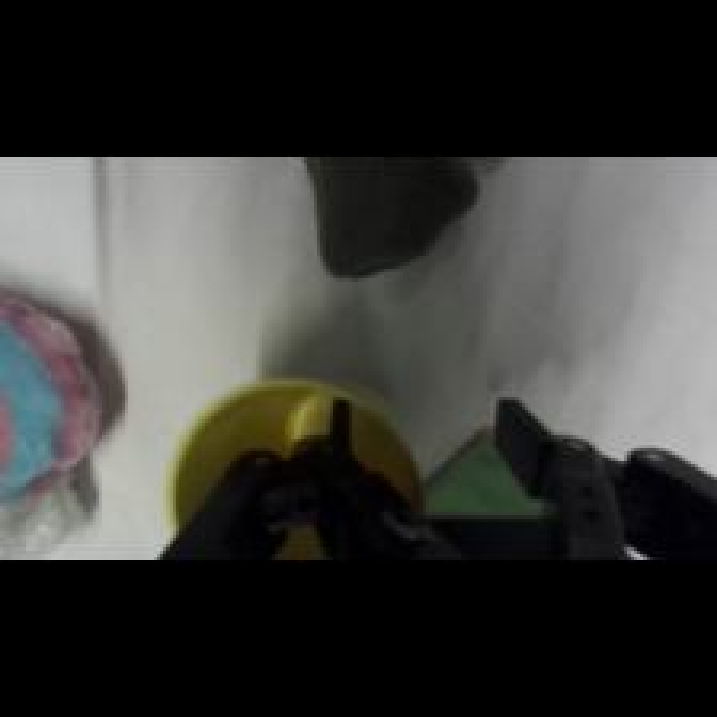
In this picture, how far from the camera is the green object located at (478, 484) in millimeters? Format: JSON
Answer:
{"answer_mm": 183}
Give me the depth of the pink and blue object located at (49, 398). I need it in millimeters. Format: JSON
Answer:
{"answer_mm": 156}
